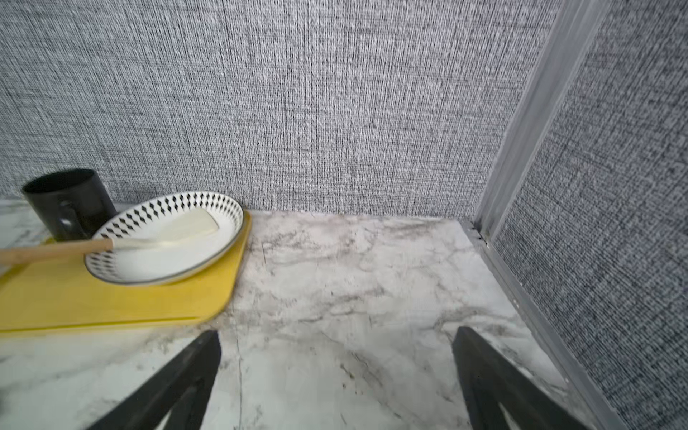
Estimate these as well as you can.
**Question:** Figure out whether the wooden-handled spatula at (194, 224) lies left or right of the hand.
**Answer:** Left

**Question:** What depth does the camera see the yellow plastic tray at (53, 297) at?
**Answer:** 31.1 cm

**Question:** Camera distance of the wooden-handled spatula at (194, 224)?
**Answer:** 41.6 cm

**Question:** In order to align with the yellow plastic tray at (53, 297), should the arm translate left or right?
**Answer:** Left

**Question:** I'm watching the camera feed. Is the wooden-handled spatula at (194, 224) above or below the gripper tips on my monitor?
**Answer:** Above

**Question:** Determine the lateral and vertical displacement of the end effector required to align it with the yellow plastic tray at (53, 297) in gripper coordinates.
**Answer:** 36.6 cm left; 14.9 cm down

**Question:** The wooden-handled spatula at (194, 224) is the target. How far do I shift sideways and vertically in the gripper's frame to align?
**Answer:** 24.5 cm left; 12.1 cm down

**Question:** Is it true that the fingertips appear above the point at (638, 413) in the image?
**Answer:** Yes

